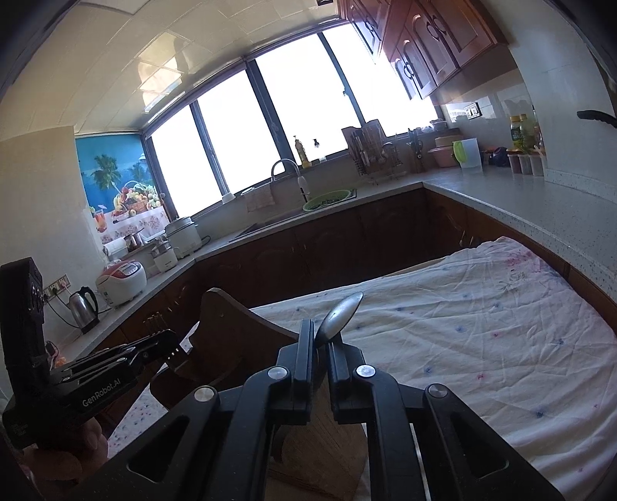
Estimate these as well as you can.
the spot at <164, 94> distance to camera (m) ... 1.5
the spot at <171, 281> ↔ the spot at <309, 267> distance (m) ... 0.8
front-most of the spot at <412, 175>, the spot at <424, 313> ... spot at <424, 313>
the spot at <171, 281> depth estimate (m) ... 1.2
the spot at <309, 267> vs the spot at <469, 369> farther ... spot at <309, 267>
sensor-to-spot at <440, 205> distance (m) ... 0.9
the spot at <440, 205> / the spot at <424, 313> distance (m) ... 0.7
